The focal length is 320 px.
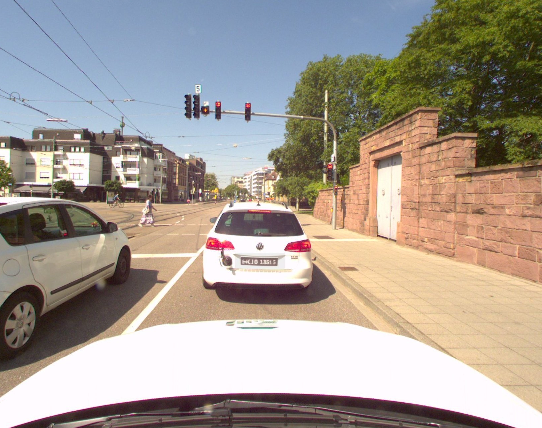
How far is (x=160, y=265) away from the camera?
696 centimetres

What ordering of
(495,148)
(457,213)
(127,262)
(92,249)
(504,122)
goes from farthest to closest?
1. (495,148)
2. (504,122)
3. (457,213)
4. (127,262)
5. (92,249)

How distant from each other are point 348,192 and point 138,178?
227 feet

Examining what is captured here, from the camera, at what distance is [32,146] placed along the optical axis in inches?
2456

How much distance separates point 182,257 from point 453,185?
21.6ft

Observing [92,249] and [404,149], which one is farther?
[404,149]

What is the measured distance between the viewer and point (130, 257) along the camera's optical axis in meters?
5.93

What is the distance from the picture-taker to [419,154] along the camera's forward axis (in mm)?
9103

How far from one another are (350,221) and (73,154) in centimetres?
6590

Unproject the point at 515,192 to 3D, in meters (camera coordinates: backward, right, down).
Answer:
(-6.00, 4.27, -0.39)

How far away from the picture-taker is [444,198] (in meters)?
7.98

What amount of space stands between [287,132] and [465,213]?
2384cm

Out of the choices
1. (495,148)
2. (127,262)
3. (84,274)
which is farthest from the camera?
(495,148)

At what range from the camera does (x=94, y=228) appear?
4.80 m

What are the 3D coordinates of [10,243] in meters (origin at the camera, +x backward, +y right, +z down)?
(-3.00, -2.56, 0.29)

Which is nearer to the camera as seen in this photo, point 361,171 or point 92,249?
point 92,249

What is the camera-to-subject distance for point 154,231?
13728mm

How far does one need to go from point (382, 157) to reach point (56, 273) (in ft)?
35.2

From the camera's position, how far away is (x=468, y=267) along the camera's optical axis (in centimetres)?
673

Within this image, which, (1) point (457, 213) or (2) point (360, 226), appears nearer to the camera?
(1) point (457, 213)

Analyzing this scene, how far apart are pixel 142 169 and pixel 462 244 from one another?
233 feet

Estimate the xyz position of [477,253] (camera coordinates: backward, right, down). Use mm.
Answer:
(-6980, 4184, 780)

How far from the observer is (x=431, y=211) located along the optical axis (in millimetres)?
8589
